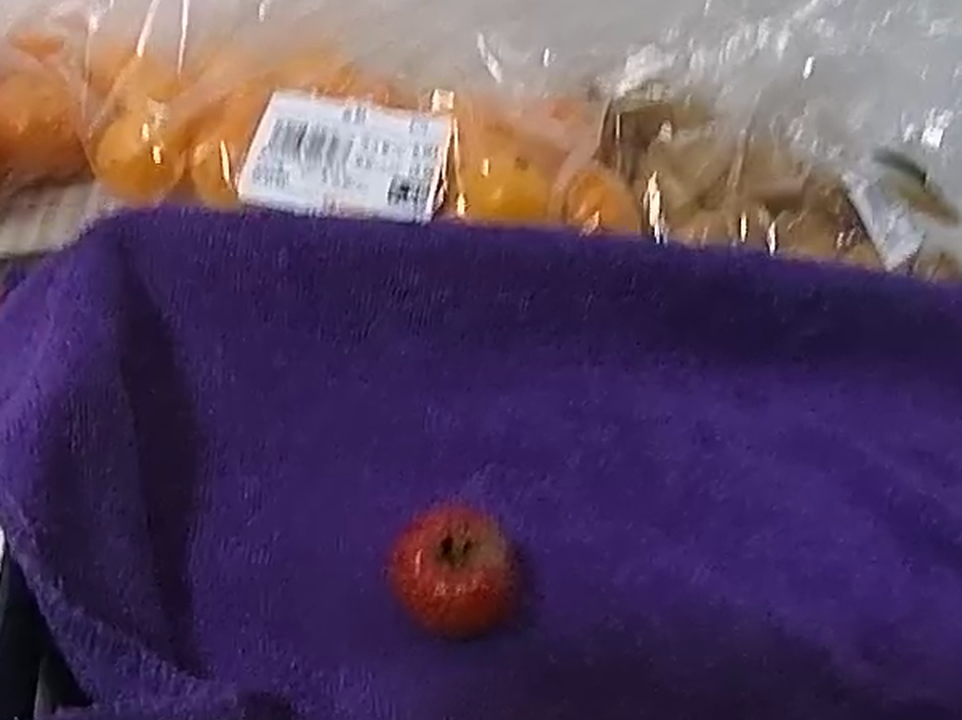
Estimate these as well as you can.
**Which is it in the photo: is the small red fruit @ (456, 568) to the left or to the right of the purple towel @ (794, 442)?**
left

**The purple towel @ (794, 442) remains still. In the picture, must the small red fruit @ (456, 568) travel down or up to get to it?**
up

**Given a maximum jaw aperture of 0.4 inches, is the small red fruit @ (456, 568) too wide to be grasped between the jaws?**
yes

